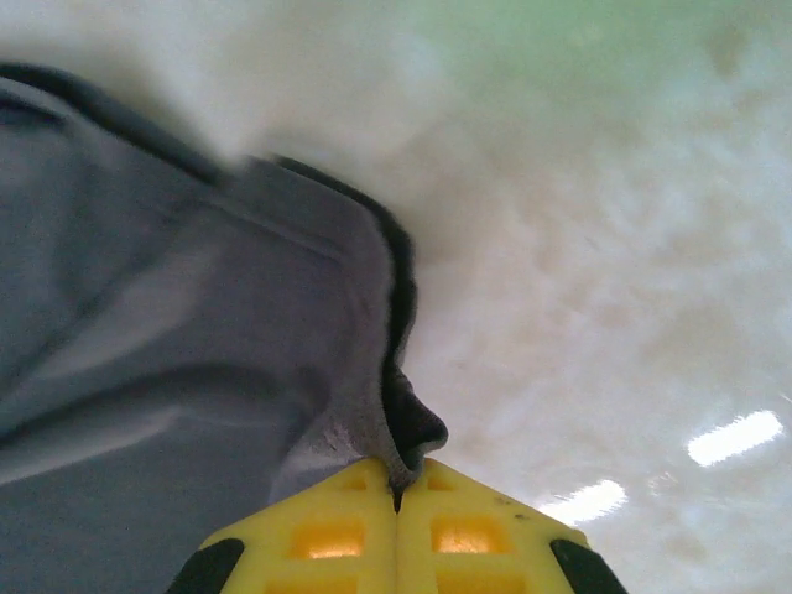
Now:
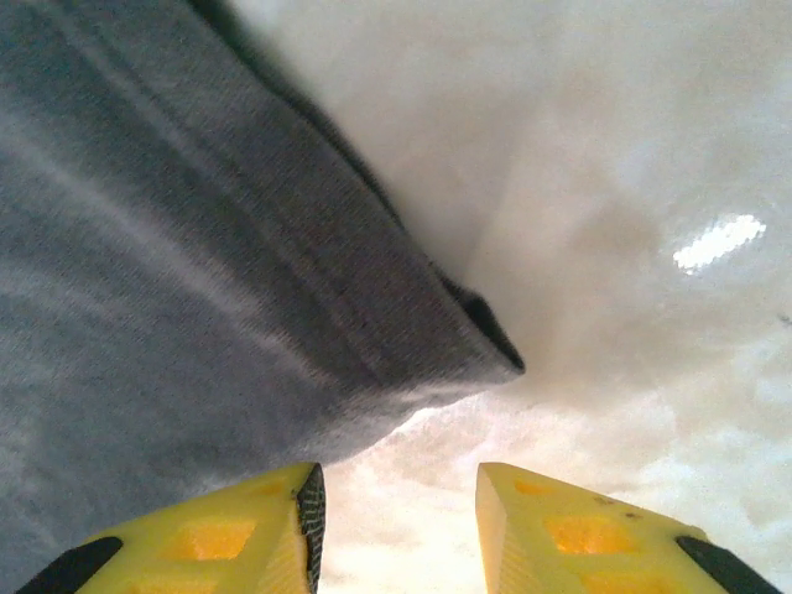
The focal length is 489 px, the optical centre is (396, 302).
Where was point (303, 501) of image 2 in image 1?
on the gripper
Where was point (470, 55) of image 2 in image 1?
[611, 450]
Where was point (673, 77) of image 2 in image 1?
[710, 478]
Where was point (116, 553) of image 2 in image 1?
on the gripper
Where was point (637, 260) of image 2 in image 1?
[693, 558]
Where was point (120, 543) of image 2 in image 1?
on the gripper
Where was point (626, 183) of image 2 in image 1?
[687, 520]
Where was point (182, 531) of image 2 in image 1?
on the gripper
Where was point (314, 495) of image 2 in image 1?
on the gripper
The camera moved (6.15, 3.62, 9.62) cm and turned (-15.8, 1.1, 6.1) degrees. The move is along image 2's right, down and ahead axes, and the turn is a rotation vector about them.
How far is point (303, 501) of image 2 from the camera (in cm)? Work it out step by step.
Match in image 1: it moves with the camera, so can't triangulate
Depth by eye ~ 7.8 cm
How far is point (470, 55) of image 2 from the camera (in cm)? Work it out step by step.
Match in image 1: (611, 450)
Lens distortion: small
Corrected for the turn = (611, 450) rotated by (15.8, -1.1, -6.1) degrees = (599, 289)
Disparity in y = 289 - 55 = 234 px
Pixels from centre = 289 - 302 = -13 px
Depth = (focal length * move down - pixels from centre * move ahead) / disparity = (489 * 3.62 - (-13) * 9.62) / 234 = (1770.18 - (-125.06)) / 234 = 1895.24 / 234 = 8.1 cm
